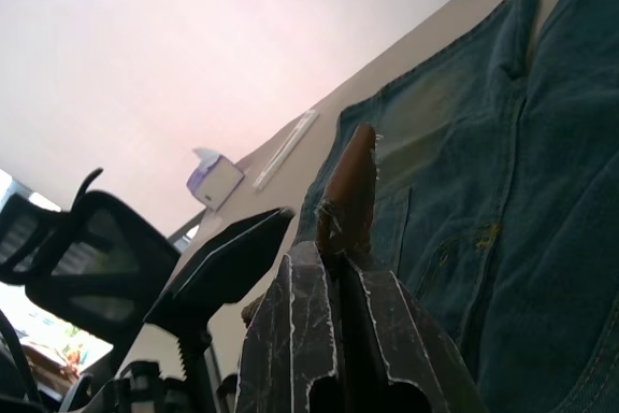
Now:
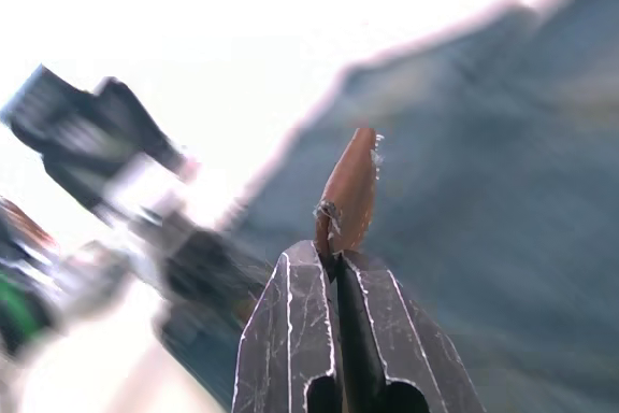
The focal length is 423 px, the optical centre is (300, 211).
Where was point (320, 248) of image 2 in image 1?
on the gripper
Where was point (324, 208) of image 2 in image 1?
moved
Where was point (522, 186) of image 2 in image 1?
out of view
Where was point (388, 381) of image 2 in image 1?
on the gripper
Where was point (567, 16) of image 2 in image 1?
out of view
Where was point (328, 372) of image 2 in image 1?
on the gripper
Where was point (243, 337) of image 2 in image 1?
on the gripper
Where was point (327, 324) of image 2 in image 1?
on the gripper
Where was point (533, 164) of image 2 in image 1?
out of view
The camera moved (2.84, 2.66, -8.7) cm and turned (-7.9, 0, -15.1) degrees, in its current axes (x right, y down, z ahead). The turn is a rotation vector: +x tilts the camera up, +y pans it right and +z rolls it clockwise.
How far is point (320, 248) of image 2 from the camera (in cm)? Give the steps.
In image 1: it moves with the camera, so can't triangulate
Depth ≈ 9.2 cm
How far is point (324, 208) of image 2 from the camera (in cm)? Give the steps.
In image 1: it moved, so can't triangulate
Depth ≈ 8.9 cm
